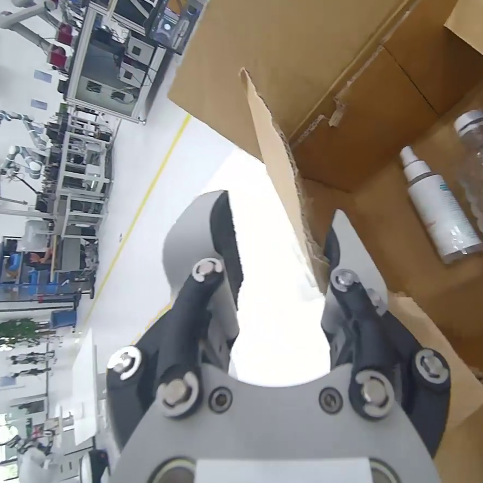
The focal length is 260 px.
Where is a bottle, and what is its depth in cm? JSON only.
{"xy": [453, 235], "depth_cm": 25.3}
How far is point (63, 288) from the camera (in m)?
4.167
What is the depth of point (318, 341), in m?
0.401
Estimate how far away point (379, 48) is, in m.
0.218
